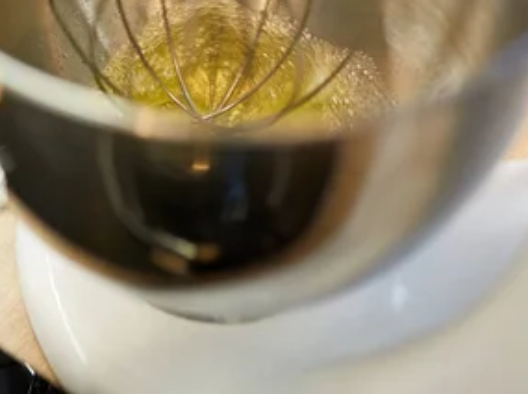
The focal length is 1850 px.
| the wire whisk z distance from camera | 28 inches |
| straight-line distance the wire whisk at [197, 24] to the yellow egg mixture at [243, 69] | 1 inch |
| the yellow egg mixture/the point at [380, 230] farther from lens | the yellow egg mixture |
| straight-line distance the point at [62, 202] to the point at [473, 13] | 6 inches |
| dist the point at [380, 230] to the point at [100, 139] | 4 inches |
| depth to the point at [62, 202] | 22 inches |
